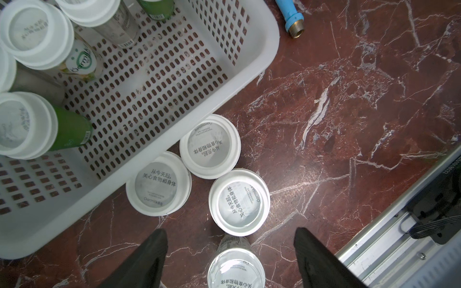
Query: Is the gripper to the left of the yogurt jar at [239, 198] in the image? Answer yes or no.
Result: yes
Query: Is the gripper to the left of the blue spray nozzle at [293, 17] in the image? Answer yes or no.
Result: yes
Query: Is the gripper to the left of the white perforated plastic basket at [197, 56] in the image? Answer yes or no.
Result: no
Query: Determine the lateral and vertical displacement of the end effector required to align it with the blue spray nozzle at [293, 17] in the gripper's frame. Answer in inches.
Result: It's 3.8 inches to the right and 5.4 inches up in the gripper's frame.
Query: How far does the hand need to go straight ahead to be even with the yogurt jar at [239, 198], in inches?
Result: Estimated 3.3 inches.
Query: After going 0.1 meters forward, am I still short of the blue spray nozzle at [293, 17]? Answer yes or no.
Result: yes
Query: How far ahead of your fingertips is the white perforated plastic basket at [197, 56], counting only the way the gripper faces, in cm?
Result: 23.0 centimeters in the pointing direction.
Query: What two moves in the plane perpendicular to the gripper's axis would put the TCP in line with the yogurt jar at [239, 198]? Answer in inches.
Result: The alignment correction needed for the yogurt jar at [239, 198] in the tool frame is 0.4 inches to the right and 2.2 inches down.
